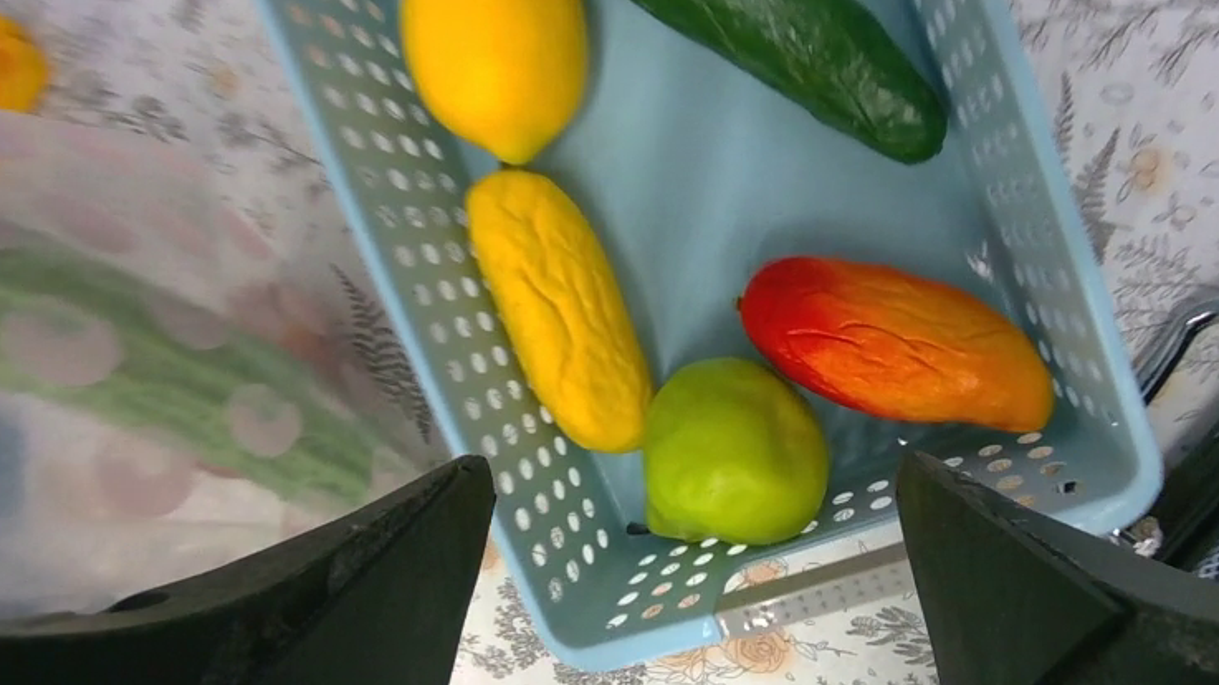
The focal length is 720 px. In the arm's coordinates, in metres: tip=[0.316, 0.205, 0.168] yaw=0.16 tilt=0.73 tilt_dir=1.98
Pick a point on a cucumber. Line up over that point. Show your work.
Cucumber: pixel (784, 25)
Where the gripper would land: (764, 378)
Error right in the image ~ 0.005 m
Error up in the image ~ 0.121 m
Image right, in the arm's axes = (cos(yaw), sin(yaw)) = (cos(0.16), sin(0.16)) = (0.987, 0.159)
Image up, in the arm's axes = (-sin(yaw), cos(yaw)) = (-0.159, 0.987)
Move = error right * image right + error up * image up = 0.005 * (0.987, 0.159) + 0.121 * (-0.159, 0.987) = (-0.014, 0.120) m
Target = tip + move = (0.316, 0.205) + (-0.014, 0.120) = (0.302, 0.325) m
Length of the move = sqrt((-0.014)**2 + 0.120**2) = 0.121 m
Lined up already (within 0.02 m)? 0.121 >= 0.02, so no
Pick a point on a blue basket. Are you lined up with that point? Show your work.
Blue basket: pixel (717, 184)
Where the gripper would land: (764, 378)
Error right in the image ~ -0.026 m
Error up in the image ~ 0.073 m
Image right, in the arm's axes = (cos(yaw), sin(yaw)) = (cos(0.16), sin(0.16)) = (0.987, 0.159)
Image up, in the arm's axes = (-sin(yaw), cos(yaw)) = (-0.159, 0.987)
Move = error right * image right + error up * image up = -0.026 * (0.987, 0.159) + 0.073 * (-0.159, 0.987) = (-0.037, 0.068) m
Target = tip + move = (0.316, 0.205) + (-0.037, 0.068) = (0.279, 0.273) m
Length of the move = sqrt((-0.037)**2 + 0.068**2) = 0.077 m
Lined up (within 0.02 m)? 0.077 >= 0.02, so no
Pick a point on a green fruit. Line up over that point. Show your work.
Green fruit: pixel (735, 457)
Where the gripper would land: (764, 378)
Error right in the image ~ -0.007 m
Error up in the image ~ -0.024 m
Image right, in the arm's axes = (cos(yaw), sin(yaw)) = (cos(0.16), sin(0.16)) = (0.987, 0.159)
Image up, in the arm's axes = (-sin(yaw), cos(yaw)) = (-0.159, 0.987)
Move = error right * image right + error up * image up = -0.007 * (0.987, 0.159) + (-0.024) * (-0.159, 0.987) = (-0.003, -0.025) m
Target = tip + move = (0.316, 0.205) + (-0.003, -0.025) = (0.313, 0.180) m
Length of the move = sqrt((-0.003)**2 + (-0.025)**2) = 0.025 m
Lined up already (within 0.02 m)? 0.025 >= 0.02, so no
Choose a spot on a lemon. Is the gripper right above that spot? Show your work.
Lemon: pixel (492, 27)
Where the gripper would land: (764, 378)
Error right in the image ~ -0.094 m
Error up in the image ~ 0.122 m
Image right, in the arm's axes = (cos(yaw), sin(yaw)) = (cos(0.16), sin(0.16)) = (0.987, 0.159)
Image up, in the arm's axes = (-sin(yaw), cos(yaw)) = (-0.159, 0.987)
Move = error right * image right + error up * image up = -0.094 * (0.987, 0.159) + 0.122 * (-0.159, 0.987) = (-0.112, 0.105) m
Target = tip + move = (0.316, 0.205) + (-0.112, 0.105) = (0.204, 0.310) m
Length of the move = sqrt((-0.112)**2 + 0.105**2) = 0.154 m
Lined up (within 0.02 m)? 0.154 >= 0.02, so no
